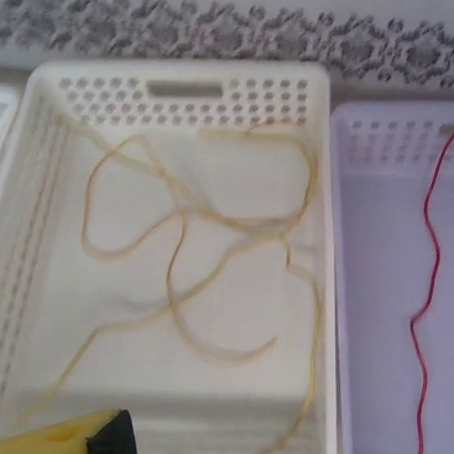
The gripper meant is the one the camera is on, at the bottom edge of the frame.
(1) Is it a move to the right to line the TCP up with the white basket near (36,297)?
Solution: No.
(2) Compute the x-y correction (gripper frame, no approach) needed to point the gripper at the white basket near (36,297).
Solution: Left 21.8 cm; down 14.0 cm.
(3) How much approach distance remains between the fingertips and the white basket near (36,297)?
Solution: Roughly 28.1 cm.
